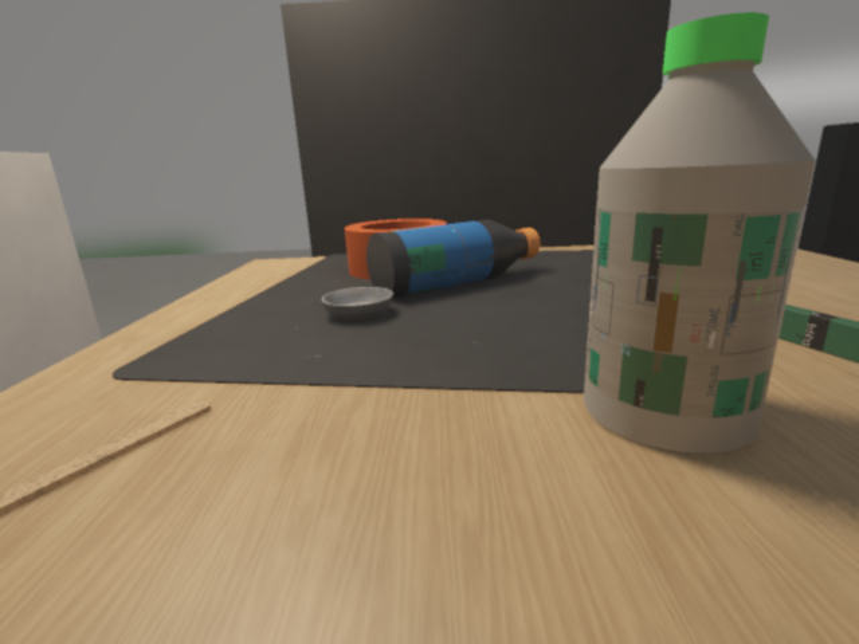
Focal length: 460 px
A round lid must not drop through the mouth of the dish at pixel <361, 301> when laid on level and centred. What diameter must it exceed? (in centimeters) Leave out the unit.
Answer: 5
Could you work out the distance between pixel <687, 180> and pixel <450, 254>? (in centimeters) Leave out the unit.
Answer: 25
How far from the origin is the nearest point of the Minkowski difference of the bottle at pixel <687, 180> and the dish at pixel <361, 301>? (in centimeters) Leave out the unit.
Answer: 16
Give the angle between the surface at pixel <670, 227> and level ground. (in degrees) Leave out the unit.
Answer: 90
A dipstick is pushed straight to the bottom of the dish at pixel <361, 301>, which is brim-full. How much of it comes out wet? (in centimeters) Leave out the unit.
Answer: 1
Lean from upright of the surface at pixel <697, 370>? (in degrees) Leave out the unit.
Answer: 0
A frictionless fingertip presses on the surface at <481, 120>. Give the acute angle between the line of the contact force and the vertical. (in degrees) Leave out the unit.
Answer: 90
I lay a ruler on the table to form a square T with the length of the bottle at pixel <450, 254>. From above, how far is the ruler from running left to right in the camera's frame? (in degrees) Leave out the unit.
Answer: 60
